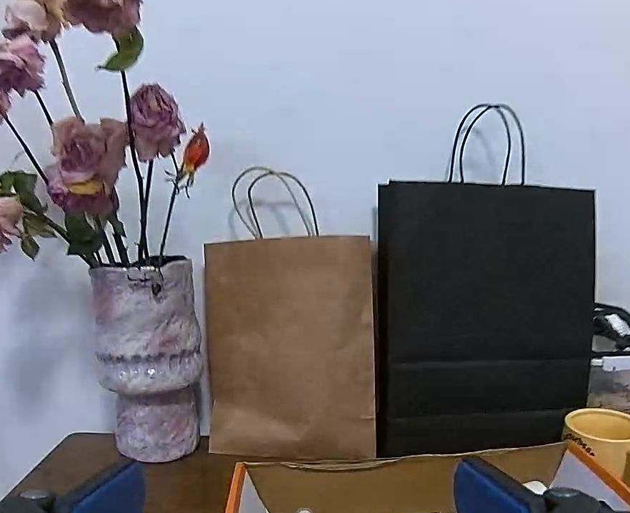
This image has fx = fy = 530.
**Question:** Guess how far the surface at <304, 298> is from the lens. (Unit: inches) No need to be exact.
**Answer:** 25 in.

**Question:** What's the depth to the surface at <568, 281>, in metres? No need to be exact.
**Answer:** 0.57 m.

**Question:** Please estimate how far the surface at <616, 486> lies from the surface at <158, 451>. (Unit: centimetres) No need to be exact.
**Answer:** 51 cm.

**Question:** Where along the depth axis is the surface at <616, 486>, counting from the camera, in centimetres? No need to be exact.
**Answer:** 37 cm.

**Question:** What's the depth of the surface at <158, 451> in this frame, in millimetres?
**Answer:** 594 mm.

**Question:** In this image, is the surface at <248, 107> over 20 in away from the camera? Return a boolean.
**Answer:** True

